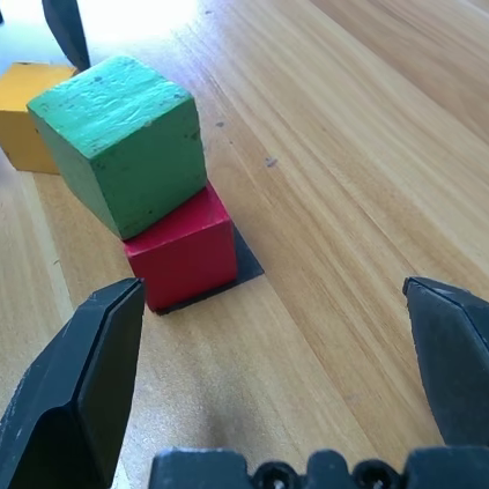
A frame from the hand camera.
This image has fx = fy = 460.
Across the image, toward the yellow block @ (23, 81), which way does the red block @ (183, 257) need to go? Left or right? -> left
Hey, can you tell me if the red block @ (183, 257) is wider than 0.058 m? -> no
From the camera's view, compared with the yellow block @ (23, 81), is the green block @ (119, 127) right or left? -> right
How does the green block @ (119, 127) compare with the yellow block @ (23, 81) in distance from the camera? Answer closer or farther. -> closer
